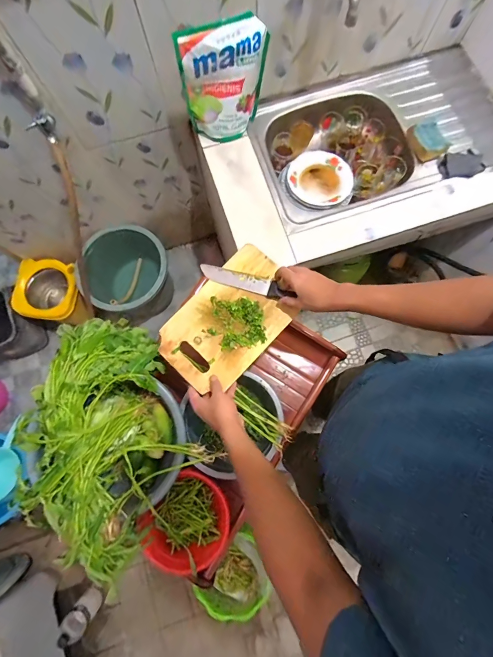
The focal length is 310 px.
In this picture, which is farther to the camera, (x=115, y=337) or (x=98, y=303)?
(x=98, y=303)

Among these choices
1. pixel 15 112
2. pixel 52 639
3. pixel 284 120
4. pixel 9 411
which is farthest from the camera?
pixel 9 411

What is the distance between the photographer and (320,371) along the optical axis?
809 mm

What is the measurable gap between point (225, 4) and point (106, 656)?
2007 mm

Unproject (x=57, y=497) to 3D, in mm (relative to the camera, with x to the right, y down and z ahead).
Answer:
(-347, 310, 570)

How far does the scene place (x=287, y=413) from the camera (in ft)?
2.573

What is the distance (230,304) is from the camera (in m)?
0.631

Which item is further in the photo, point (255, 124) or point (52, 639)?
point (52, 639)

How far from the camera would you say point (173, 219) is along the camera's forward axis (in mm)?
1299

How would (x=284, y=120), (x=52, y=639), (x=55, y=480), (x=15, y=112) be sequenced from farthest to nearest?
1. (x=52, y=639)
2. (x=284, y=120)
3. (x=15, y=112)
4. (x=55, y=480)

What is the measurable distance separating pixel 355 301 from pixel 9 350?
60.36 inches

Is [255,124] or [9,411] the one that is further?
[9,411]

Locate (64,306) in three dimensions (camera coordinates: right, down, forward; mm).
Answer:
(-743, -91, 1270)

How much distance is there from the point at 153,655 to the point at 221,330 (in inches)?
55.10

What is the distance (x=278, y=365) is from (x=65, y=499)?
527 mm

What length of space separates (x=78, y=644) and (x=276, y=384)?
1222mm

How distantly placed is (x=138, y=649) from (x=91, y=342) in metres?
1.306

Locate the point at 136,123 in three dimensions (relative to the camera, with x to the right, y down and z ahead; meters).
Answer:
(-0.292, -0.547, 0.828)

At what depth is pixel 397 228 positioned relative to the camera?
79.8cm

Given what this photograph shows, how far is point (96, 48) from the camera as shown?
648 millimetres

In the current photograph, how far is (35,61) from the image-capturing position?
2.087ft

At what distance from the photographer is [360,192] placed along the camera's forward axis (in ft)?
2.862

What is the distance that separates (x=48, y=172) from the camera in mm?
919
